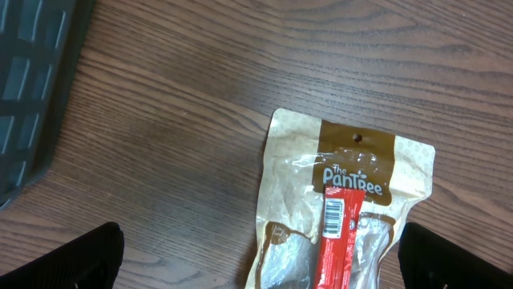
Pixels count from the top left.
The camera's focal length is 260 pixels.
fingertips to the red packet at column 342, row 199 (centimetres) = 13.8
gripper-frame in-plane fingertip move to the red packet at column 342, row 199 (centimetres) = 7.1 right, then 6.2 down
